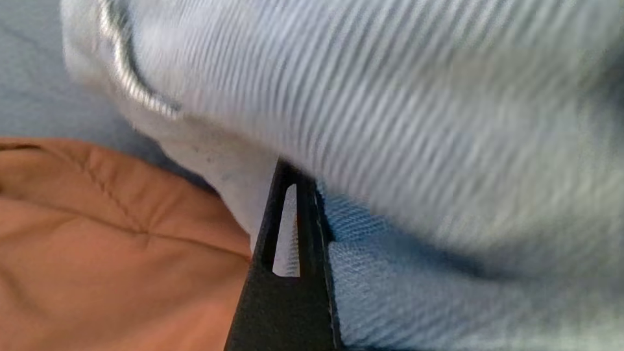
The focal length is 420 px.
The real-world distance between pixel x=125, y=176 and pixel x=26, y=163 is approximately 7 cm.
The real-world distance between pixel x=91, y=214 and pixel x=32, y=212 is approximately 4 cm.
The real-world distance between pixel x=102, y=296 and pixel x=94, y=148 is approximately 11 cm.
